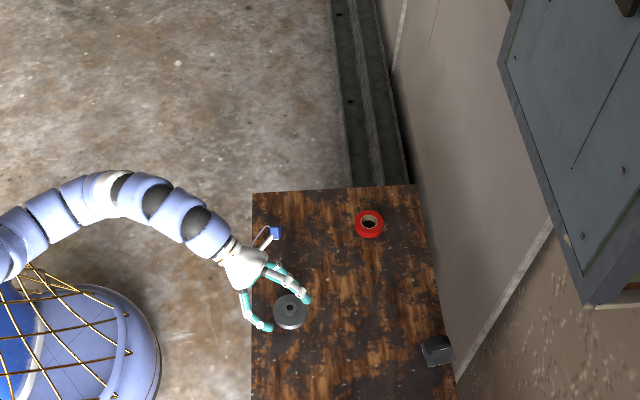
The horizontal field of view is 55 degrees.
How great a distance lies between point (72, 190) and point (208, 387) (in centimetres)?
100.1

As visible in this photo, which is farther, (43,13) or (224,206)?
(43,13)

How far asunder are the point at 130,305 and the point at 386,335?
3.577 feet

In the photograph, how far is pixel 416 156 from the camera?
7.011ft

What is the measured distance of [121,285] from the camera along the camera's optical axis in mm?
2253

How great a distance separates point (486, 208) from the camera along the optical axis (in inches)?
56.69

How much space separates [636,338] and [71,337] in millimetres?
1634

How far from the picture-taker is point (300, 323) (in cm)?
124.3

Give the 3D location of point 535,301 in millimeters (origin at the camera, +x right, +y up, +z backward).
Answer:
(442, -208, -1252)

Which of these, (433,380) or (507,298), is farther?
(507,298)

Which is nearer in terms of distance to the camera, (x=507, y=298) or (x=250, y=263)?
(x=250, y=263)

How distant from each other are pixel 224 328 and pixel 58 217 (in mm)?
992

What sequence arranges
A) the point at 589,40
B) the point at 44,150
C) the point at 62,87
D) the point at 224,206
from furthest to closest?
the point at 62,87 → the point at 44,150 → the point at 224,206 → the point at 589,40

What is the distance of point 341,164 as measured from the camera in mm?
2593

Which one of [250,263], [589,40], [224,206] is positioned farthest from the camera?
[224,206]

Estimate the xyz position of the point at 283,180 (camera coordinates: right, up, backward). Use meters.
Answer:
(-0.152, 0.081, -2.544)

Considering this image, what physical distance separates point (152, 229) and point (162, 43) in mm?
1140

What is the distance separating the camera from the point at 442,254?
183.1cm

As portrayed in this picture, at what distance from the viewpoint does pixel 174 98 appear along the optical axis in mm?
2841

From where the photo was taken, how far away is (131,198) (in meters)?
1.132

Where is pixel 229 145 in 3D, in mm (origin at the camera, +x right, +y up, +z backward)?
(-395, 238, -2663)

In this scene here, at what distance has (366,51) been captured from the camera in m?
2.566

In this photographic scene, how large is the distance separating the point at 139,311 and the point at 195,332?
0.221 meters
